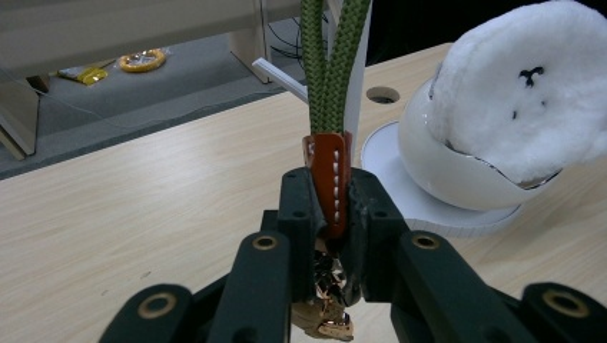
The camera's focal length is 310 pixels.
1. How far off is the point at (357, 79) from whoever took this picture (centimeters)? Tell me briefly.
Roughly 16.7 centimeters from the viewpoint.
2. distance from camera to the point at (110, 52) (centimeters)? Tell me briefly.
Around 129.1 centimeters.
3. What is the depth separation between the point at (105, 160) and the point at (435, 59), the farther of the two (centimeters)? Tell me briefly.
About 17.5 centimeters.
